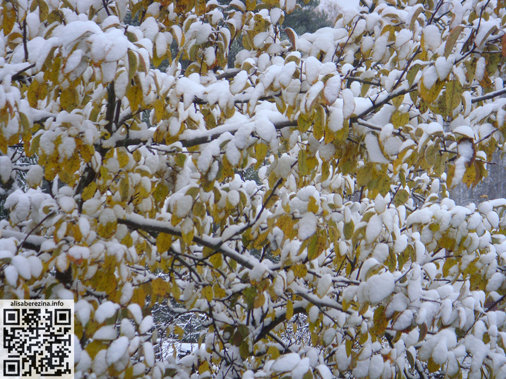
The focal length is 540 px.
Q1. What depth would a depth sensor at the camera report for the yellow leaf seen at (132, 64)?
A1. 1095 millimeters

